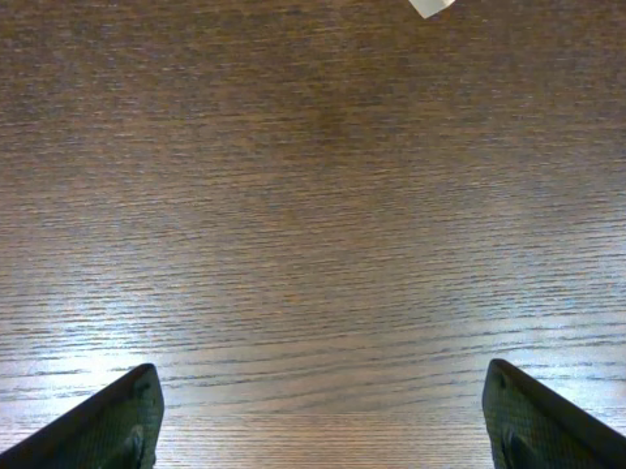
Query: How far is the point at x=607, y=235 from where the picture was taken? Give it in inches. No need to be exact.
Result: ~5 inches
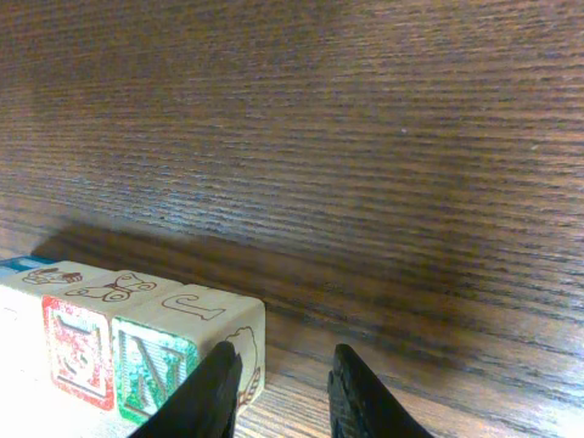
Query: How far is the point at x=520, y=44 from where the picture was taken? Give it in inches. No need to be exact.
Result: ~3 inches
